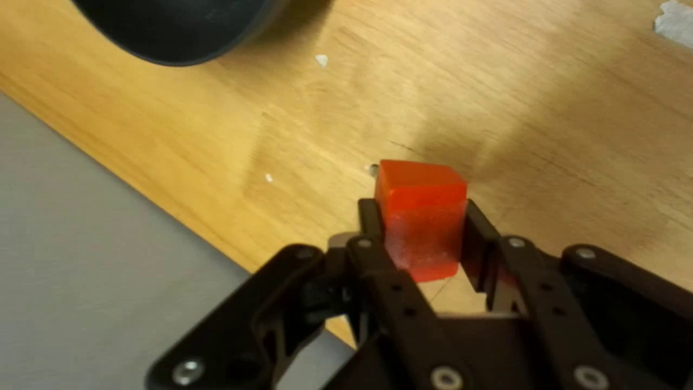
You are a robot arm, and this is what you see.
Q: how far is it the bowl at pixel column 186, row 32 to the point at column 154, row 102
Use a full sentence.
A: The point at column 154, row 102 lies at a distance from the bowl at pixel column 186, row 32 of about 9.6 cm.
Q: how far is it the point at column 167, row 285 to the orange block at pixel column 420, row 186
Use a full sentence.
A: The orange block at pixel column 420, row 186 lies at a distance from the point at column 167, row 285 of about 24.4 cm.
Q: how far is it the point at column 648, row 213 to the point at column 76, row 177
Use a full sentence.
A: The point at column 76, row 177 lies at a distance from the point at column 648, row 213 of about 41.8 cm.
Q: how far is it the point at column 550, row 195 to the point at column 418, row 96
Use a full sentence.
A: The point at column 418, row 96 lies at a distance from the point at column 550, row 195 of about 9.0 cm.
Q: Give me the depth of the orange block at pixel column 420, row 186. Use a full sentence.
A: Measured from the camera, the orange block at pixel column 420, row 186 is 14.8 cm away.
